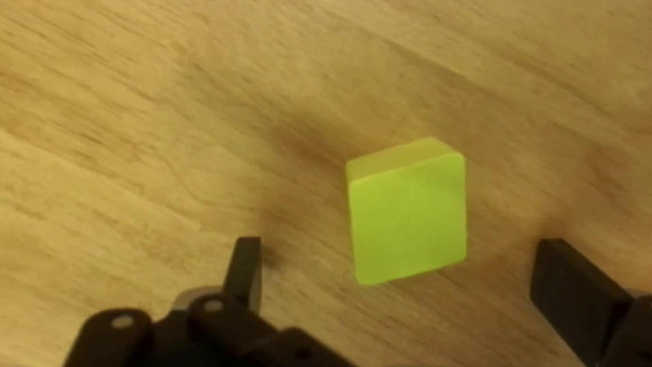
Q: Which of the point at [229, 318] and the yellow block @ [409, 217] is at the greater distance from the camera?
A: Farther: the yellow block @ [409, 217]
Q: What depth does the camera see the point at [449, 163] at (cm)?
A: The point at [449, 163] sits about 12.5 centimetres away.
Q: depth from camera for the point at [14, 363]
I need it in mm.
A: Somewhere near 177 millimetres.
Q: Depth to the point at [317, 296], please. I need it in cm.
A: That's 17.0 centimetres.
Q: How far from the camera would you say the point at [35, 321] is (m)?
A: The point at [35, 321] sits about 0.173 metres away.
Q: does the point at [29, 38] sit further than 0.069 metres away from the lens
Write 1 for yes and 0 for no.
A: 1
